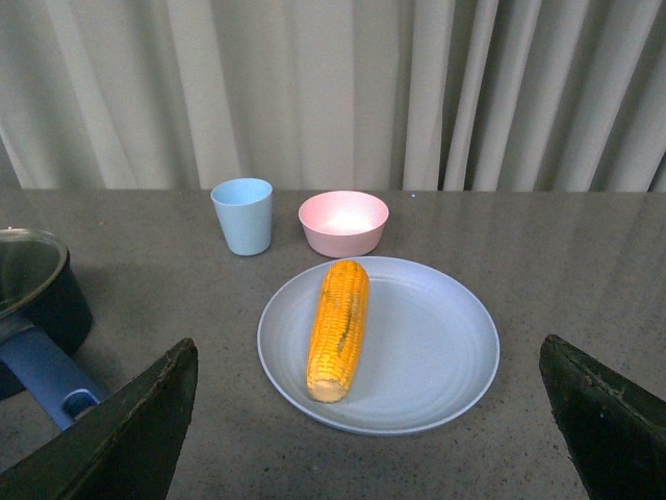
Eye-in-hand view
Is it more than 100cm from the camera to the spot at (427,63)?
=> No.
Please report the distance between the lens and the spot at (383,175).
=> 72.3cm.
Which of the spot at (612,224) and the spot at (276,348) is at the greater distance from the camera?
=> The spot at (612,224).
